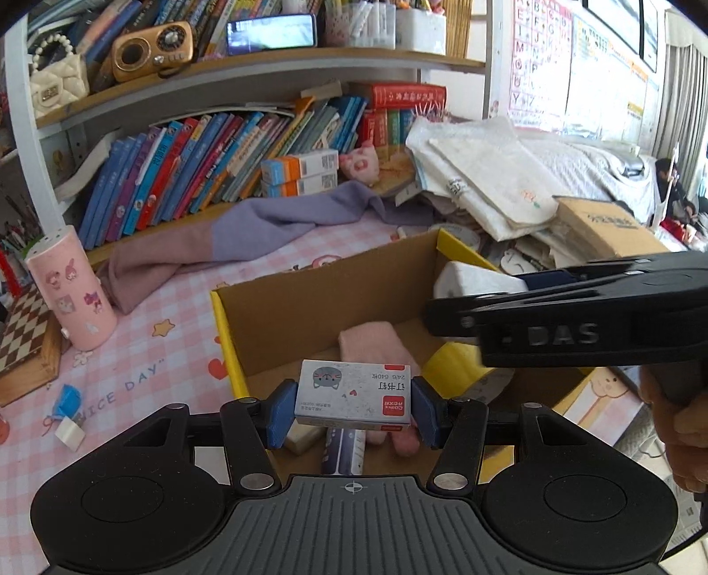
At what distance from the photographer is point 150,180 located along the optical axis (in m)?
0.494

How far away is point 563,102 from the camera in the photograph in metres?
1.131

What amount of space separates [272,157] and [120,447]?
63.2 centimetres

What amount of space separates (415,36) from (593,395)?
658mm

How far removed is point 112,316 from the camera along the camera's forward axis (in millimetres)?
384

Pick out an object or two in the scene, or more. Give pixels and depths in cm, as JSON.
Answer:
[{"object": "pink checked tablecloth", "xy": [146, 310], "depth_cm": 41.9}, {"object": "yellow roll", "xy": [456, 365], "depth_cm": 25.0}, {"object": "cardboard box", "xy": [310, 305], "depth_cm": 31.4}, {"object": "pink cylinder", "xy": [71, 288], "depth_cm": 30.2}]

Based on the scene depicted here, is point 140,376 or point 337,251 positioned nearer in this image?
point 140,376

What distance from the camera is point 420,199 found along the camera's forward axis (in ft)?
1.959

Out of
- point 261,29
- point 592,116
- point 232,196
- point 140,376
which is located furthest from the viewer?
point 592,116

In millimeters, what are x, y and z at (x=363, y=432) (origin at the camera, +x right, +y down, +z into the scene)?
(6, 105, 260)

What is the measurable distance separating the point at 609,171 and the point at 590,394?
156.5 centimetres

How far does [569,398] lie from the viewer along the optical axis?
17.7 centimetres

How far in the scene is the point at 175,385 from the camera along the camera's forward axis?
0.321m

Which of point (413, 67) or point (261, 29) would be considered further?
point (413, 67)

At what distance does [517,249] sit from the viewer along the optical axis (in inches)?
20.14

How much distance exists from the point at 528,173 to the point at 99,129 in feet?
3.075

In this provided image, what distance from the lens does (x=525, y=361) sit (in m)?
0.090

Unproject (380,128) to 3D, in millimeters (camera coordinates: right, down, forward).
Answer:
(57, -406, 681)
